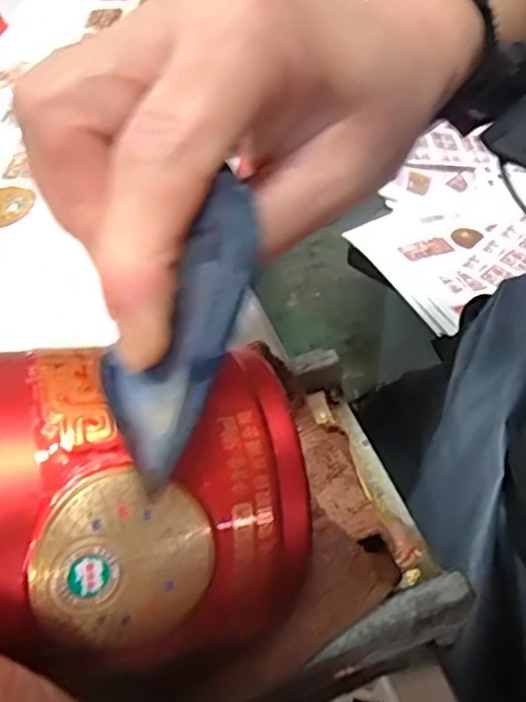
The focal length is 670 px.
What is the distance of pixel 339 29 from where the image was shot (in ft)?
0.494

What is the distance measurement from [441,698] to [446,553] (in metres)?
0.097

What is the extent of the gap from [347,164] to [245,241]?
0.054 m

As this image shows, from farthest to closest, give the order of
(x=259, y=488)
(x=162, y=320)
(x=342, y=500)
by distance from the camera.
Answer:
1. (x=342, y=500)
2. (x=259, y=488)
3. (x=162, y=320)

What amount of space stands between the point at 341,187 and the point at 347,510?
110 mm

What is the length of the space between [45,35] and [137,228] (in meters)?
0.504

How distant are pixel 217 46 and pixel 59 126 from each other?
38mm

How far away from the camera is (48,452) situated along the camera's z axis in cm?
14.4

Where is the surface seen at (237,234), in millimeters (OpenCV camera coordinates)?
(-5, -22, 125)

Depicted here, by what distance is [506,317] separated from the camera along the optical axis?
0.369 m

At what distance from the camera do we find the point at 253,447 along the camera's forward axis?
0.160m

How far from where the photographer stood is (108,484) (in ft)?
0.475

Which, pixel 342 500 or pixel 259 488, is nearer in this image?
pixel 259 488

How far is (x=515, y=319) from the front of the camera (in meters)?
0.364

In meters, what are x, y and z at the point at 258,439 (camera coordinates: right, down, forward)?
(-0.001, 0.020, 0.161)

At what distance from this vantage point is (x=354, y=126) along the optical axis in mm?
163

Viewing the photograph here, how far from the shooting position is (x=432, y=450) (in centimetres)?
33.9

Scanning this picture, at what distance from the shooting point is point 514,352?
0.350 m

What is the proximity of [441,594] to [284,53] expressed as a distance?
0.155 metres

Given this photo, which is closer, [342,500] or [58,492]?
[58,492]

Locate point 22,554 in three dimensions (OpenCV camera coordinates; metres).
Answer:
(-0.049, 0.040, 0.137)

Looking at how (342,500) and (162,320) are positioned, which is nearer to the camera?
(162,320)

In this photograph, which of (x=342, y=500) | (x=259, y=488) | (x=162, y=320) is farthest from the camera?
(x=342, y=500)
